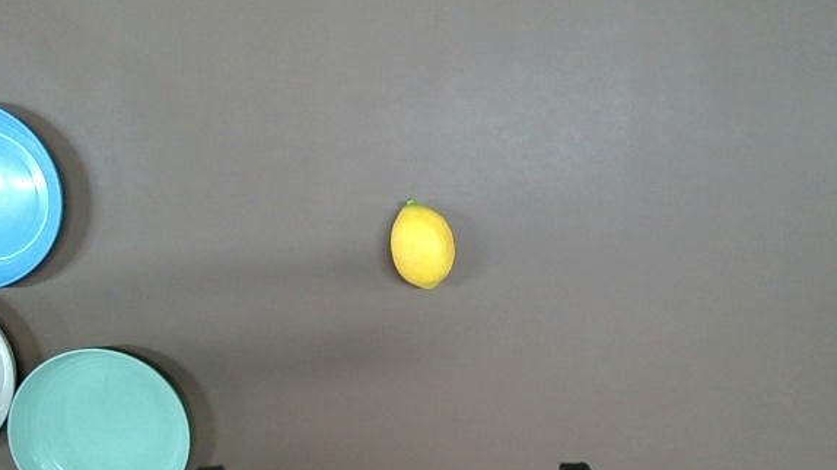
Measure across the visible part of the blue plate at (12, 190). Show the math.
Real size ≈ 17.4 cm
Opposite edges: (12, 116), (12, 282)
Apparent size = 282 − 116 = 166 px
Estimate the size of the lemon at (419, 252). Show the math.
Real size ≈ 7.4 cm
Opposite edges: (406, 279), (438, 214)
Apparent size = √((438 − 406)² + (279 − 214)²) = 72 px
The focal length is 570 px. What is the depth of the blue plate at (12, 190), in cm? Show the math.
Depth = focal length × real size ÷ apparent size = 570 × 17.4 ÷ 166 = 59.7 cm
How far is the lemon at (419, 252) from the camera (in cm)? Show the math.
Depth = focal length × real size ÷ apparent size = 570 × 7.4 ÷ 72 = 58.6 cm
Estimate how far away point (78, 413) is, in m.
0.629
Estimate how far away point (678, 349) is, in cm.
62.5
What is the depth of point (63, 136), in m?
0.591
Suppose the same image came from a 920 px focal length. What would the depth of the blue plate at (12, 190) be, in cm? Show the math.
Depth = focal length × real size ÷ apparent size = 920 × 17.4 ÷ 166 = 96.4 cm
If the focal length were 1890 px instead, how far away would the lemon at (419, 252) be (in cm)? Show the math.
Depth = focal length × real size ÷ apparent size = 1890 × 7.4 ÷ 72 = 194.2 cm
